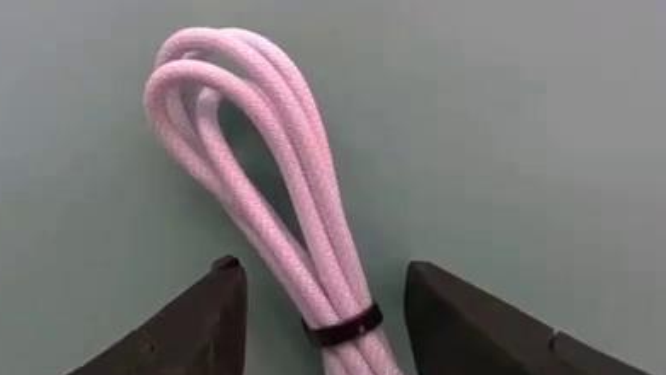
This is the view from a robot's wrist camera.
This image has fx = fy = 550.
Q1. What's the camera's distance to the point at 378,195, in centimeters? Round it. Tell me briefly.
A1. The depth is 10 centimetres.

Q2. What is the Euclidean distance between the point at 329,365 and the point at 378,195, in centimeters? Round it. Tell me briefly.
A2. approx 3 centimetres

Q3. Can you tell how far the point at 130,212 is from the camera, in centimeters? Round it. Tell me briefly.
A3. About 10 centimetres from the camera.

Q4. Is the point at 329,365 out past 5 centimetres from the camera? (Y/N)
A4. Y

Q5. how far away is the point at 191,173 from the point at 53,109
In centimeters, please. Round it. Tell me briefly.
A5. The distance is about 3 centimetres.

Q6. Determine the distance from the point at 130,212 to the point at 51,91. In centimeters, please. Round it. Tell me briefly.
A6. About 3 centimetres.

